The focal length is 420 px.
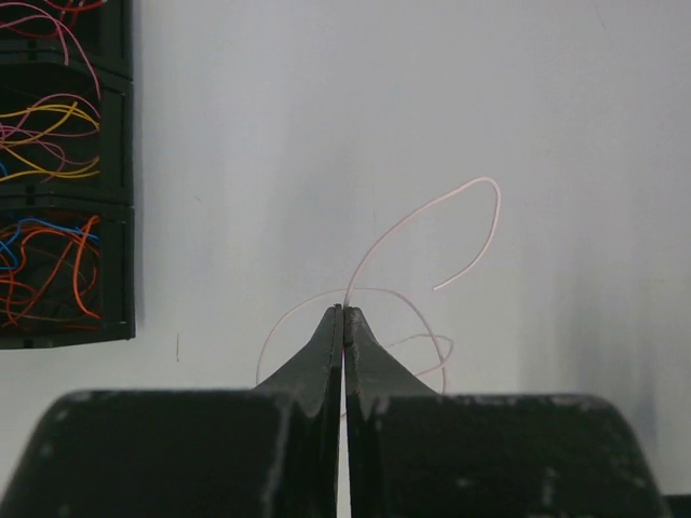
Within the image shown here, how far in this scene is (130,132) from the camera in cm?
39.4

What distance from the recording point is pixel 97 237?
0.365 metres

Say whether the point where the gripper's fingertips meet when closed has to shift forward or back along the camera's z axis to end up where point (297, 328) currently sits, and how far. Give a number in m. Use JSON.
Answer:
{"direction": "forward", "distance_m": 0.259}

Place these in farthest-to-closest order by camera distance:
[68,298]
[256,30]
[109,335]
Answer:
[256,30], [68,298], [109,335]

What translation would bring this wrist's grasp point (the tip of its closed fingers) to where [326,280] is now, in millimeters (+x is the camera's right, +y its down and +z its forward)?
(-20, 0, 263)

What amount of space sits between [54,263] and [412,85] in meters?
0.395

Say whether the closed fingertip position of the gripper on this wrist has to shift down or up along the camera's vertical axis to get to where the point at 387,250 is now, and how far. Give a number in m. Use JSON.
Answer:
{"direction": "up", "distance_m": 0.029}

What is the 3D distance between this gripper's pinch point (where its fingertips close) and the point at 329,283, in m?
0.264

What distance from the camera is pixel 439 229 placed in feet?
1.379

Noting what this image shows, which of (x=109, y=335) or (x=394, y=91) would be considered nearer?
(x=109, y=335)

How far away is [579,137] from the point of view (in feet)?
1.422

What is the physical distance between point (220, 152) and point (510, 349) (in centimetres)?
34.6

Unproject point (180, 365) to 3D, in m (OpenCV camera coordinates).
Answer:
(-0.161, 0.098, 0.402)

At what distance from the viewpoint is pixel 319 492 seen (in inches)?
2.46

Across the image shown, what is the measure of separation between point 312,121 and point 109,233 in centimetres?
21.7

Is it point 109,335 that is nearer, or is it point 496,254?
point 109,335

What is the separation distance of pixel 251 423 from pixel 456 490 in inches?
0.63

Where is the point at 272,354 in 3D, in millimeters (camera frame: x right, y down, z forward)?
(-74, 89, 405)

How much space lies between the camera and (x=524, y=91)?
1.429 feet

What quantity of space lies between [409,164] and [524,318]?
0.191 m

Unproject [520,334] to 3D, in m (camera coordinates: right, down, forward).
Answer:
(0.169, 0.071, 0.415)

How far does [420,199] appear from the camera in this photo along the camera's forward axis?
1.386ft

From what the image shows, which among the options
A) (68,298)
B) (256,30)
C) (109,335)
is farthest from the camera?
(256,30)

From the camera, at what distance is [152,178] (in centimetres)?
41.6

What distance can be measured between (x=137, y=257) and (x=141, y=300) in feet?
0.139

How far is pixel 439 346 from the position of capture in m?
0.411
